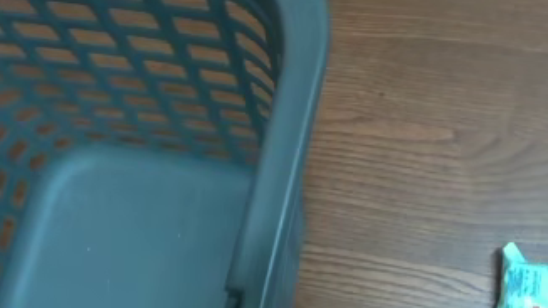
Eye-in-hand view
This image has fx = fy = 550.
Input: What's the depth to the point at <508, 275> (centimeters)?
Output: 39.4
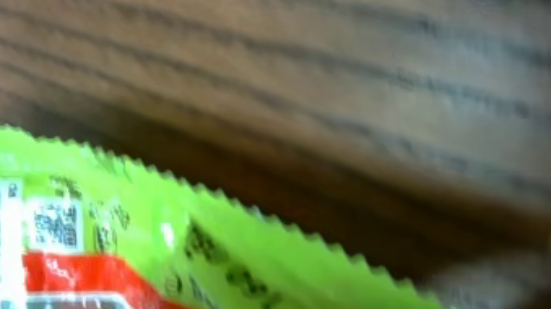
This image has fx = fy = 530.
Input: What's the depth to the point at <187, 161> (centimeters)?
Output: 11.4
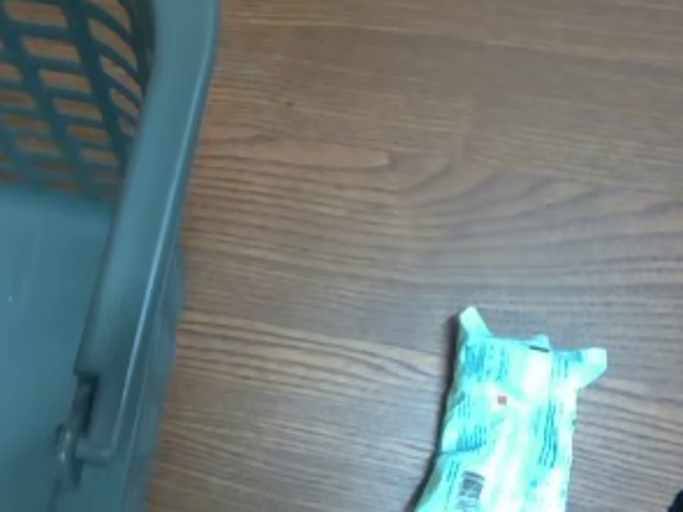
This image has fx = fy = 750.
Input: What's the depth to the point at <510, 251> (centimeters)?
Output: 47.6
